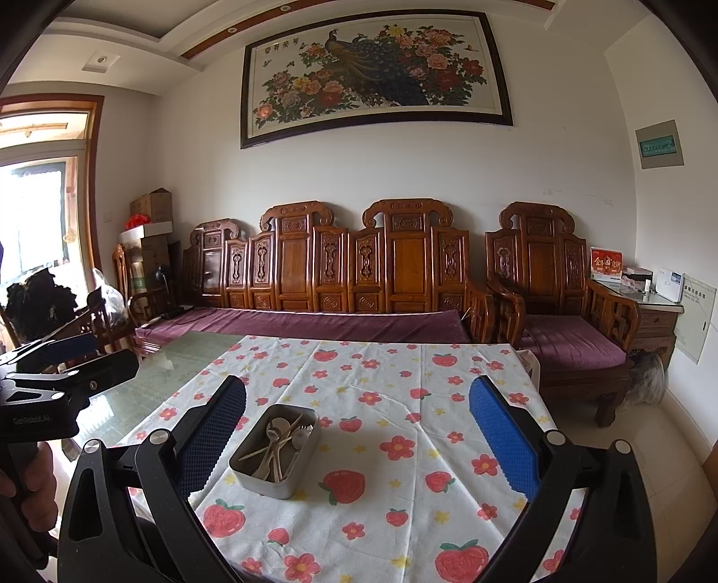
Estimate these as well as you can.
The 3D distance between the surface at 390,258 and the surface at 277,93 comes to 1.42m.
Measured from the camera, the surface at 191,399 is 0.65m away.
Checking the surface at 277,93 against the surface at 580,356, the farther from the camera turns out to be the surface at 277,93.
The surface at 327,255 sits 1.65m from the camera.
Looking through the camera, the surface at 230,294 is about 1.83m away.
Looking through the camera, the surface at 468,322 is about 1.31m away.
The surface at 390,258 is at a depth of 1.56m.
